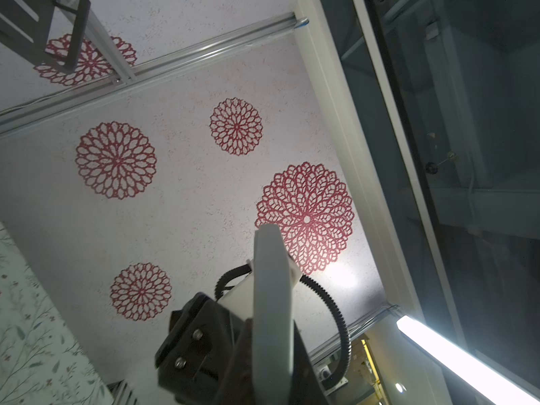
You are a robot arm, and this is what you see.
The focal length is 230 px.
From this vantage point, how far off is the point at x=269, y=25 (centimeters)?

71.7 cm

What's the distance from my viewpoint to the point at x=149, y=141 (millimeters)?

677 mm

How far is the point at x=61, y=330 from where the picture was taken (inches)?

22.5 in

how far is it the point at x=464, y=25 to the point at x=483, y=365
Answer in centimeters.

216.7 cm

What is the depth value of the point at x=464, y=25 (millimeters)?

1692 mm

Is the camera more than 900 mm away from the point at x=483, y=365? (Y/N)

N

